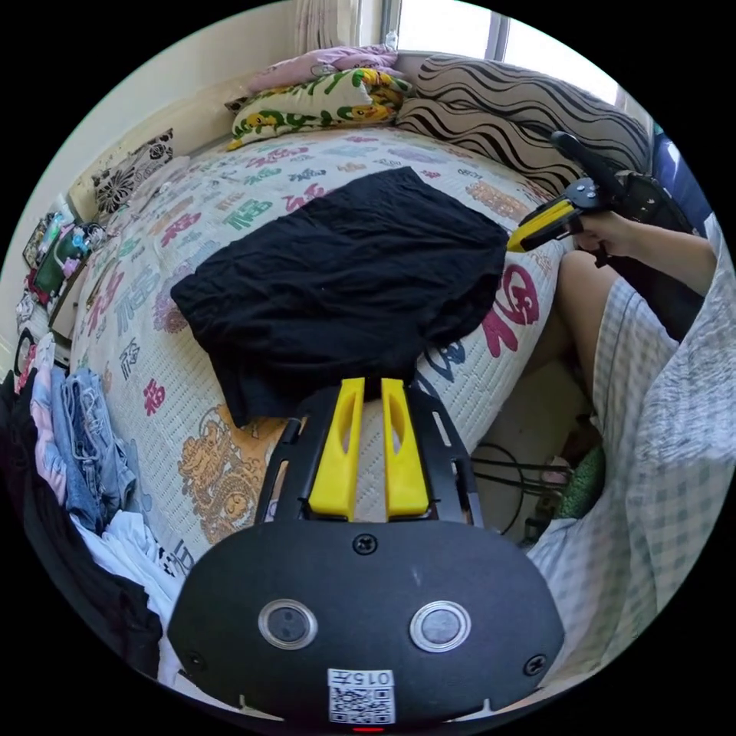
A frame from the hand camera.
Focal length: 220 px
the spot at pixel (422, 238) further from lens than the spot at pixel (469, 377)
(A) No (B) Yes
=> B
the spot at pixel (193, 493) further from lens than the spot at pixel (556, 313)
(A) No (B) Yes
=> A
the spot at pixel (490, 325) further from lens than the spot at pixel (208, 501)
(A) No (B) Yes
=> B
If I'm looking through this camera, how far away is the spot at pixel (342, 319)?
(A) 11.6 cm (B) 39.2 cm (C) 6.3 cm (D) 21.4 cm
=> D
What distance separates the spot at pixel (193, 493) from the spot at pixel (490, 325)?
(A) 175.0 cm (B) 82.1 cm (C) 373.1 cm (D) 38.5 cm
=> D
